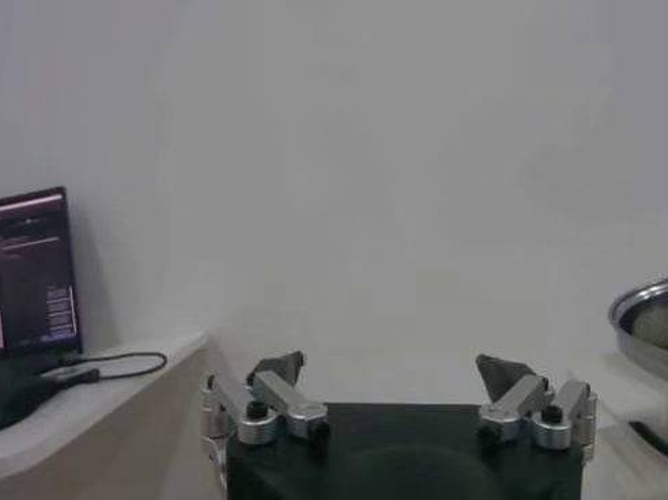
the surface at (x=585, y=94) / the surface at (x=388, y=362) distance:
466 mm.
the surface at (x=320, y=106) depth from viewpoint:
645 mm.
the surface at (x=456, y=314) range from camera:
631 mm.
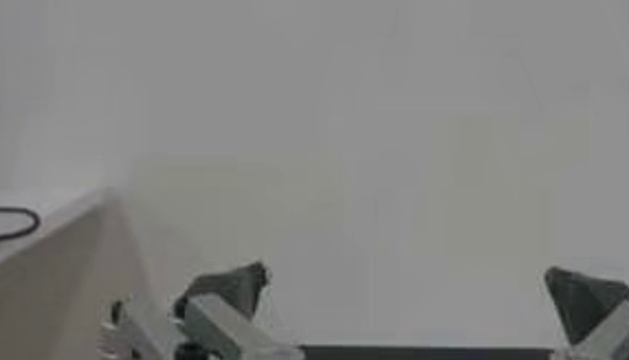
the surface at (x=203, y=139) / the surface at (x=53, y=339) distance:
251 mm.
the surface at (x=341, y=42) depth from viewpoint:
648 mm.
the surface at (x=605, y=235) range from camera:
642 mm.
